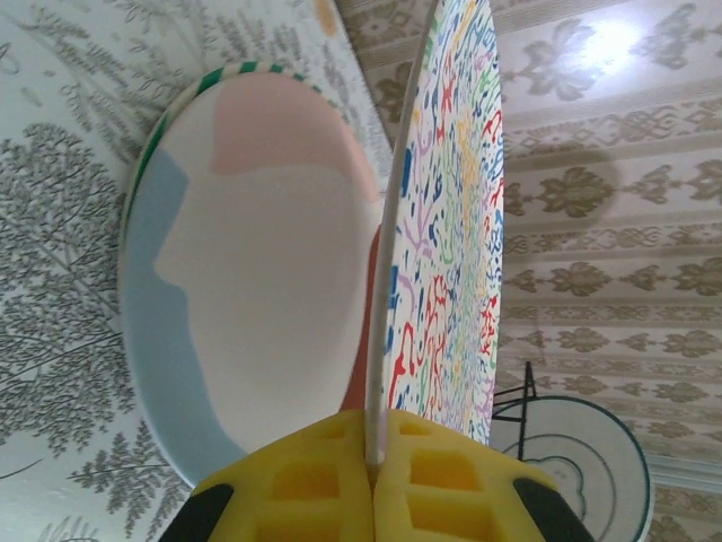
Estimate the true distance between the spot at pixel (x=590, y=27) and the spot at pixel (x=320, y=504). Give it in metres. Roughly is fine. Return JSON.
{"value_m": 0.40}
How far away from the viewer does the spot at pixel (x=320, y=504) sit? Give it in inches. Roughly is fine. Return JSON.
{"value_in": 2}
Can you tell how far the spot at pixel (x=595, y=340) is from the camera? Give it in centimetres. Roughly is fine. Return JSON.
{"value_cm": 64}
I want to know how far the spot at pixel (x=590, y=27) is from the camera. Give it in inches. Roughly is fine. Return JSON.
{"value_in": 13}
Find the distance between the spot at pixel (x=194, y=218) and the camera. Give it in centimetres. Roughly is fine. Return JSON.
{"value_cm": 20}
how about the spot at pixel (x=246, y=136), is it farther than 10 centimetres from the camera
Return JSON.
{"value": true}
